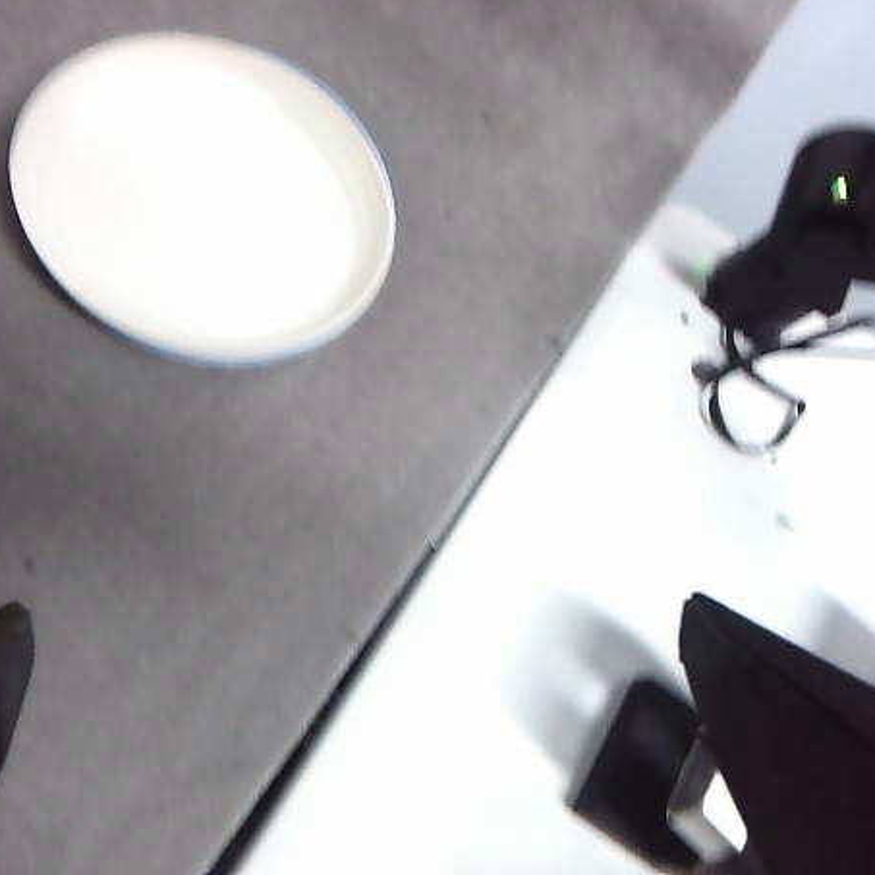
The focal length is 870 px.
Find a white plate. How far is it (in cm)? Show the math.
Location: (203, 192)
Endpoints: (15, 123), (386, 271)
Span in the image = √((386 − 15)² + (271 − 123)²) = 399 px
Actual span ≈ 20.6 cm
Distance from the camera = focal length × actual span / span in the image = 870 × 20.6 / 399 = 44.9 cm
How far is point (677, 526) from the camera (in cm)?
51.0
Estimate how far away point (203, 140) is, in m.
0.51
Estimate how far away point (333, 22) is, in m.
0.57
